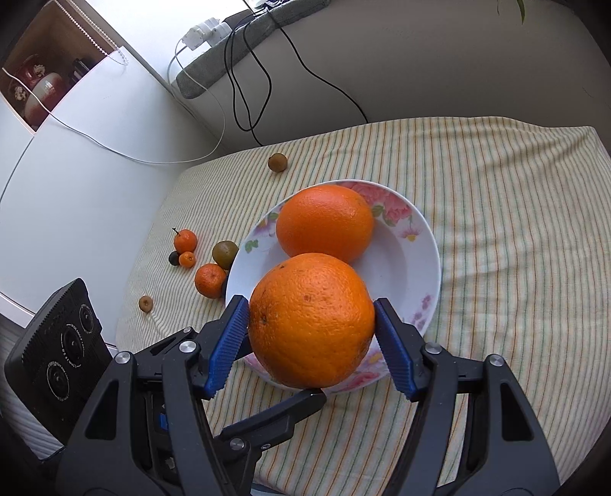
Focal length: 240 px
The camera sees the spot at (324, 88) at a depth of 36 cm.
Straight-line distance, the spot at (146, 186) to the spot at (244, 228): 35 cm.
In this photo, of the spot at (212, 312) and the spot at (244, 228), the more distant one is the spot at (244, 228).
